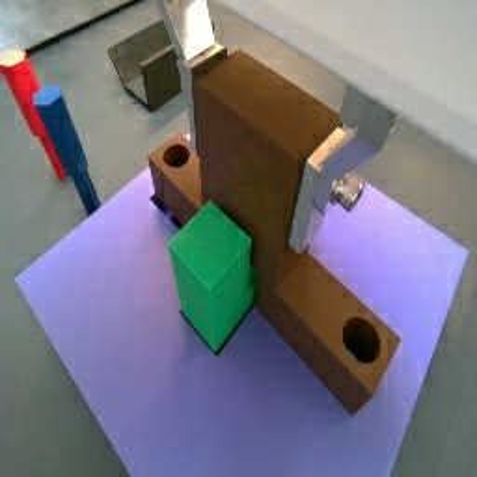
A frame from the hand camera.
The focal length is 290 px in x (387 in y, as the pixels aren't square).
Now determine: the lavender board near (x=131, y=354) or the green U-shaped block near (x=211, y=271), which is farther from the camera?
the lavender board
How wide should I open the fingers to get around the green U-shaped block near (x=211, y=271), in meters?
0.061m
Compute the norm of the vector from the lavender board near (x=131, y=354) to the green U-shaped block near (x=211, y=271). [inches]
2.9in
